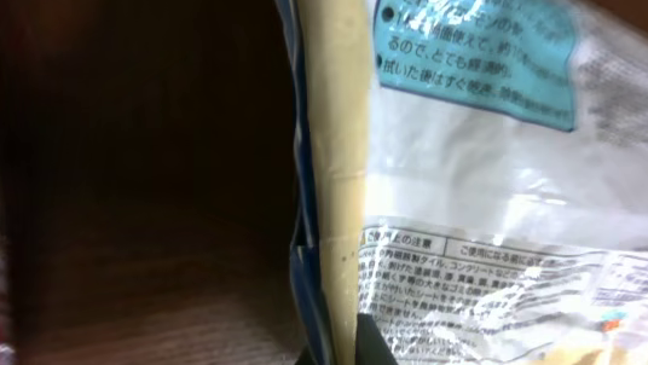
The distance between the lens and the surface at (578,345) is 15.7 cm.
The distance between the lens and the surface at (592,337) is 15.9 cm.
The surface at (4,330) has a depth from the camera of 8.5 cm.
Measured from the camera, the surface at (586,71) is 13.7 cm away.
